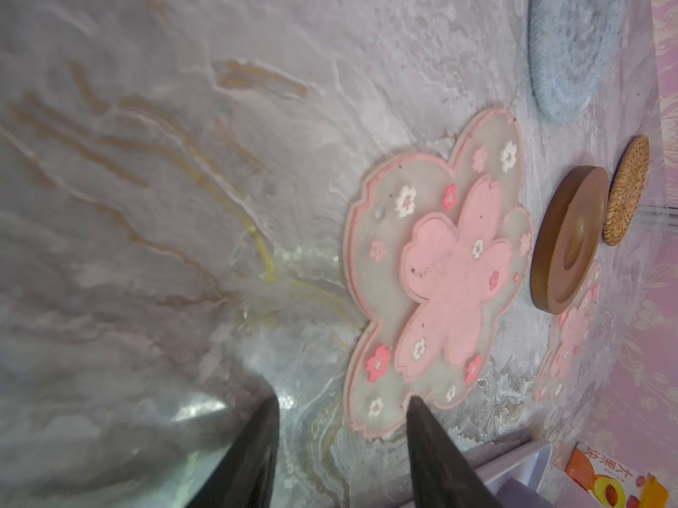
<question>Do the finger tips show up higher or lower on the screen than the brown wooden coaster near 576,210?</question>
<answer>Lower.</answer>
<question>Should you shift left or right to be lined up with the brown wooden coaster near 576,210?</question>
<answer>right</answer>
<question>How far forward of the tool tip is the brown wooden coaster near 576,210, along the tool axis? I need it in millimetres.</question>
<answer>131</answer>
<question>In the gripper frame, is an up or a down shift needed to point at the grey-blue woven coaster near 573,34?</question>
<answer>up</answer>
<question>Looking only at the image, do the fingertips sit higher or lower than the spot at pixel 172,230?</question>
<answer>Lower.</answer>
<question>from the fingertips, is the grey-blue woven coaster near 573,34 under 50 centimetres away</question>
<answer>Yes.</answer>
